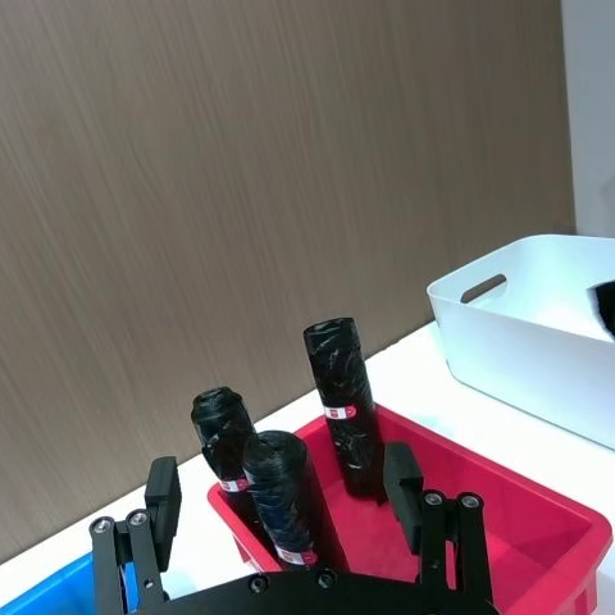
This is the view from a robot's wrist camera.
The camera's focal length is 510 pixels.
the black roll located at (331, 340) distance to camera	42 centimetres
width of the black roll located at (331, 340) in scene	4 centimetres
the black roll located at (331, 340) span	16 centimetres
